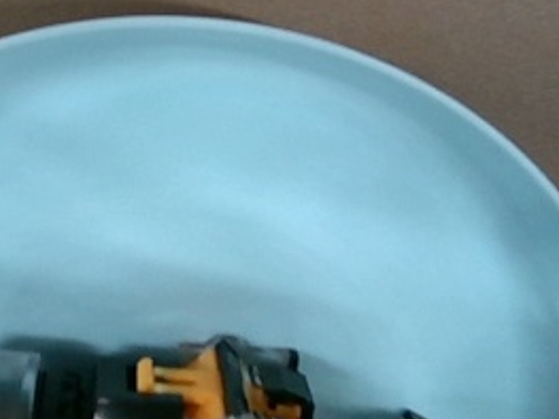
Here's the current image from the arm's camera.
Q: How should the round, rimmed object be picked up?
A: Grasp it gently by its rim.
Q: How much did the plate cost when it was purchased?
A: The price of the plate cannot be determined from the photo.
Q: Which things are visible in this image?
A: A light blue plate, a brown surface, and a black and orange gripper.
Q: Work out how far point (370, 307) is from the camera's viewpoint. [centimetres] Just the number.
A: 17.3
